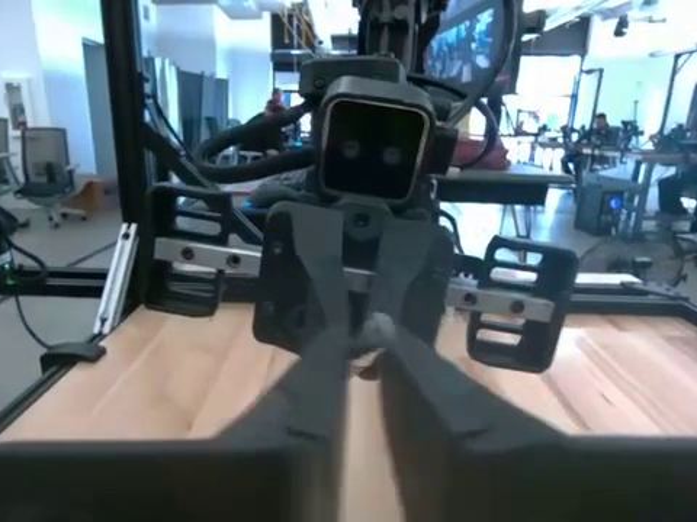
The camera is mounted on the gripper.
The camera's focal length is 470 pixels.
### Estimate depth: the spot at pixel <144, 341>. A rough figure will do.
52 centimeters.

### Can you tell me which is farther away, the spot at pixel <564, 125> or the spot at pixel <524, 258>?
The spot at pixel <564, 125>.

### What margin of depth does the spot at pixel <68, 222> have over the spot at pixel <42, 363>? A rough figure will do.
356 centimeters.

### The spot at pixel <646, 226> is how far from the camera? A rough figure will do.
403 centimeters.

### From the camera, how far is the spot at pixel <680, 241>? A rough figure will do.
371 centimeters.

### Find the real distance, not the image one, between the spot at pixel <42, 363> and the spot at pixel <68, 222>. A rough figure will do.
419 centimeters.

